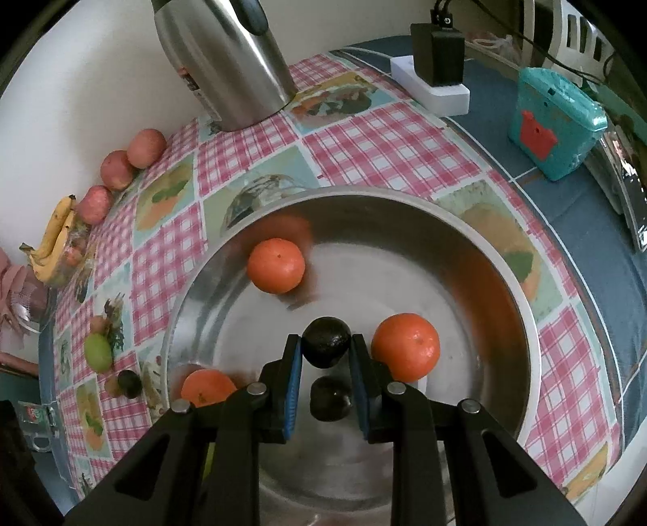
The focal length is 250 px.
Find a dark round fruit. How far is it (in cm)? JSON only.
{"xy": [326, 336], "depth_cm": 11.2}
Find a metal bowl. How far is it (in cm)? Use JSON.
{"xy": [383, 253], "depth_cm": 15.6}
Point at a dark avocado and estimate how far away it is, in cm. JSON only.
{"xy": [129, 380], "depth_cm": 16.8}
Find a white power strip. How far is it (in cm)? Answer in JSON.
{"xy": [445, 101], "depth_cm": 17.4}
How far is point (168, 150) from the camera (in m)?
0.32
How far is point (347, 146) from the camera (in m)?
0.20
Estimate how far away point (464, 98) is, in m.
0.17
